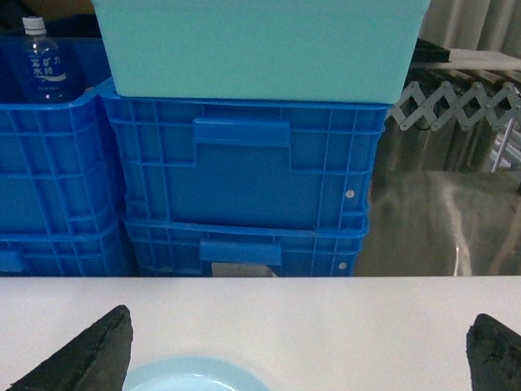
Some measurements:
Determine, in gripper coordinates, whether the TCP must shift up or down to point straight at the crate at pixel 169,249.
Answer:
down
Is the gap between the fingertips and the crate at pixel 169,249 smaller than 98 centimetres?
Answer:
yes
